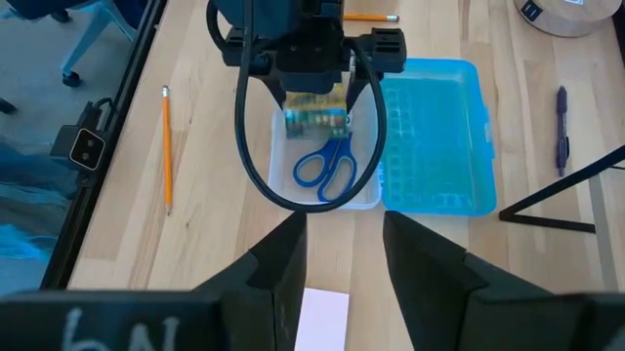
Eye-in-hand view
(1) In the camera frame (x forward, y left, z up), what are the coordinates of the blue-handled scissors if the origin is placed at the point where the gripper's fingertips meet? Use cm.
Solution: [30.1, -1.2, 2.8]
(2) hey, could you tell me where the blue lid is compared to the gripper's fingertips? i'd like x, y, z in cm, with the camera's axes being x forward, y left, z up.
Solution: [31.8, -15.7, 7.0]
